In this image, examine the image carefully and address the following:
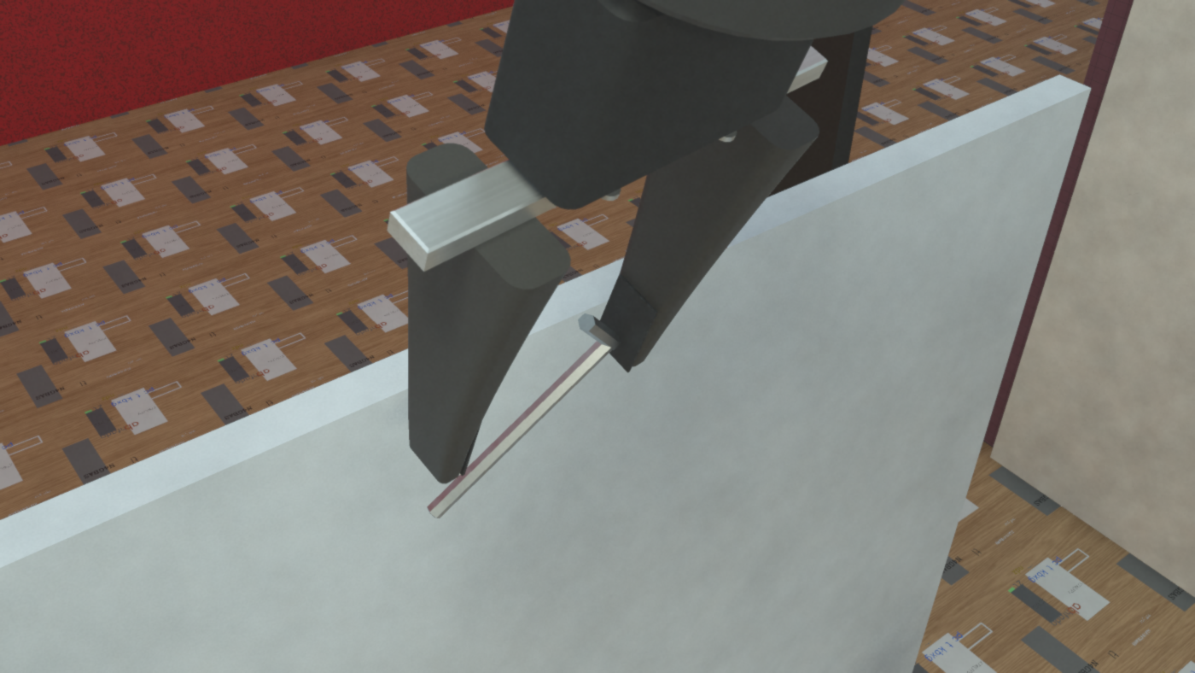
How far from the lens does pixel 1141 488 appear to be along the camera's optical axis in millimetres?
1568

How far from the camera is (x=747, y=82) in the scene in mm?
228

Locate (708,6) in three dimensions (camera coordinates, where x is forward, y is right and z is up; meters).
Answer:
(0.175, 0.016, 0.049)

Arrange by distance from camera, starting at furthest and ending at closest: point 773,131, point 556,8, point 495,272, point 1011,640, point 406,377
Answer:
point 1011,640, point 406,377, point 773,131, point 495,272, point 556,8

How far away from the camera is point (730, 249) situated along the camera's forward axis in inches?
20.11

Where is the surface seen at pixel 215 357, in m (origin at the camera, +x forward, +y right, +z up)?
(1.909, -0.614, -0.034)

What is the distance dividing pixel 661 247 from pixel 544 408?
58 millimetres

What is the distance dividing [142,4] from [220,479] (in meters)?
2.345

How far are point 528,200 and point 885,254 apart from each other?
407mm

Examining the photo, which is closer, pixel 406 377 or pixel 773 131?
pixel 773 131

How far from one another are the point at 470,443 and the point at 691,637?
42.8 cm

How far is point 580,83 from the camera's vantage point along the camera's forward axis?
7.71 inches

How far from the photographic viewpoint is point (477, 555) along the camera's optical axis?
50.8cm

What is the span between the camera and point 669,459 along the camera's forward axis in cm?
56.5

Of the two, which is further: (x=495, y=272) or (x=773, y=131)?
(x=773, y=131)

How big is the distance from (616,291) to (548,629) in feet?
0.980

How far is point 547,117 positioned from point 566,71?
0.038ft

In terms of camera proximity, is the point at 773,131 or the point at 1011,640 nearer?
the point at 773,131

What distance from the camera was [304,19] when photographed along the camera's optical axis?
271.5 cm

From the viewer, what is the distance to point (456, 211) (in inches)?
8.42

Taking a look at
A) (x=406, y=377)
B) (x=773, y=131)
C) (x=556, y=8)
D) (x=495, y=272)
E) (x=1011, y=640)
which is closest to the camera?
(x=556, y=8)

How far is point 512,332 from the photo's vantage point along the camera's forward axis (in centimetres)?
23.1

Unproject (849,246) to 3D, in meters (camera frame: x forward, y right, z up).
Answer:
(0.570, 0.121, 0.043)
